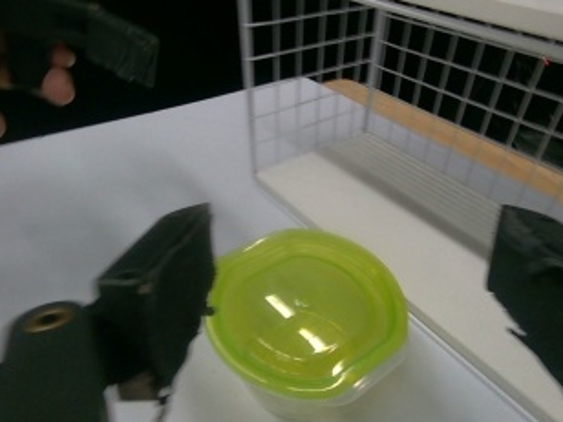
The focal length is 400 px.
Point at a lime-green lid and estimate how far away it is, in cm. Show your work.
Pixel: (306, 327)
Opposite edges: (216, 313), (406, 313)
Apparent span = 406 − 216 = 190 px
True span ≈ 9.7 cm
Depth = focal length × true span / apparent span = 400 × 9.7 / 190 = 20.4 cm
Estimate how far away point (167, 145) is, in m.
0.450
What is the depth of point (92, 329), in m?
0.063
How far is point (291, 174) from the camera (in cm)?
39.0
